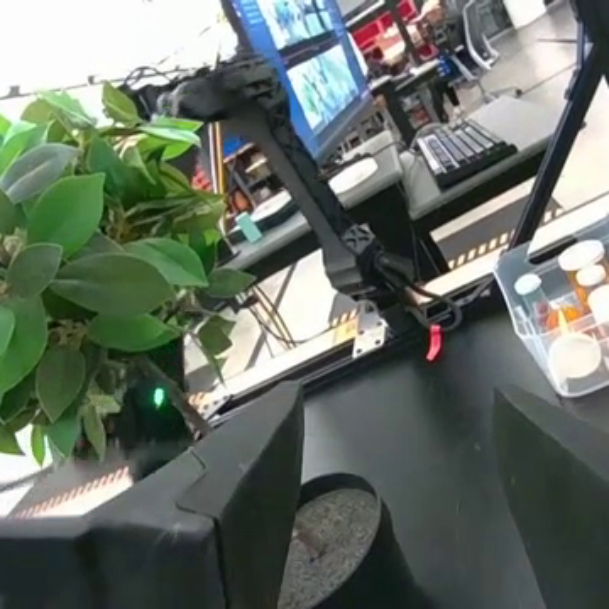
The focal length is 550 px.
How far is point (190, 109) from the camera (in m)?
0.57
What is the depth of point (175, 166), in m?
0.33
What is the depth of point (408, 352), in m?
0.75
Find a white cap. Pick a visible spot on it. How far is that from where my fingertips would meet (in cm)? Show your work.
Where the fingertips would meet: at (400, 405), depth: about 11.0 cm
White cap: at (584, 254), depth: about 56.2 cm
Forward = object depth - fingertip depth = 56.2 - 11.0 = 45.2 cm
Right of the fingertips: about 23.1 cm
Down from the fingertips: about -7.6 cm
Straight-line distance = sqrt(forward^2 + right^2 + down^2) = sqrt(45.2^2 + 23.1^2 + (-7.6)^2) = 51.3 cm
